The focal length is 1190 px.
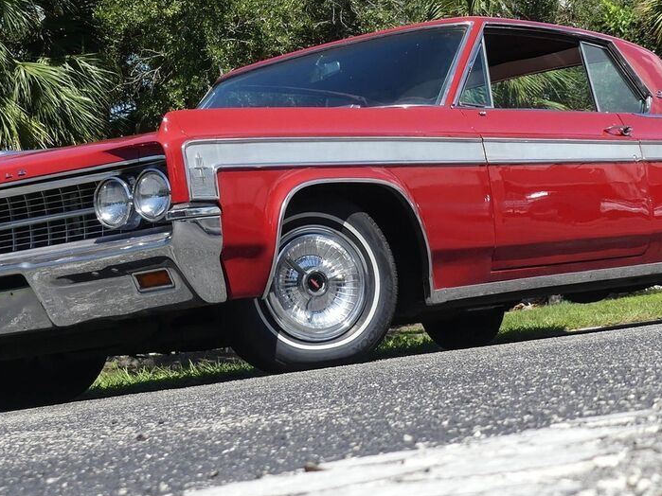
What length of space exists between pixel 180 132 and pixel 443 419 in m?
1.90

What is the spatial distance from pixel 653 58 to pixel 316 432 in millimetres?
4592

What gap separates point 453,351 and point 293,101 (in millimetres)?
1299

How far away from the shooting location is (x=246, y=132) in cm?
411

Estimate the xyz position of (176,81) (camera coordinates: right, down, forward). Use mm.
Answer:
(-1837, -1978, 14094)

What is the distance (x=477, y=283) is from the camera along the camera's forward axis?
4.77 meters

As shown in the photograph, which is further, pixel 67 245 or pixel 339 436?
pixel 67 245

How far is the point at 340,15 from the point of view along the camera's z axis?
17169 mm

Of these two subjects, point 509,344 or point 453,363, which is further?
point 509,344

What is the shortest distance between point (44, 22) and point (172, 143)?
429 inches

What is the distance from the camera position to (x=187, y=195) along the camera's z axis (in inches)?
154

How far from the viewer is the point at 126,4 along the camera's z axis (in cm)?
1400

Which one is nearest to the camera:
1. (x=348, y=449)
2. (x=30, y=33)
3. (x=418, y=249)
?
(x=348, y=449)

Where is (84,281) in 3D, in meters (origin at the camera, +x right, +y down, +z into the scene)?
(-0.83, 0.11, 4.02)

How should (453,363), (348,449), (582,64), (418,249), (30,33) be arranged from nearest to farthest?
1. (348,449)
2. (453,363)
3. (418,249)
4. (582,64)
5. (30,33)

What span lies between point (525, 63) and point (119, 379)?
2725mm

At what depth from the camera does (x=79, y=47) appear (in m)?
14.4

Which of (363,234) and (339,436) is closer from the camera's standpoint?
(339,436)

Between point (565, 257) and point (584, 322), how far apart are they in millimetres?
3826

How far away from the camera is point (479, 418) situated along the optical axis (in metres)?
2.33

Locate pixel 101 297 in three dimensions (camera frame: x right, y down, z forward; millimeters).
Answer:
(-776, 168, 4037)

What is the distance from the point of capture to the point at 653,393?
240 centimetres

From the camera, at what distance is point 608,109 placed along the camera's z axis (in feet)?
18.9
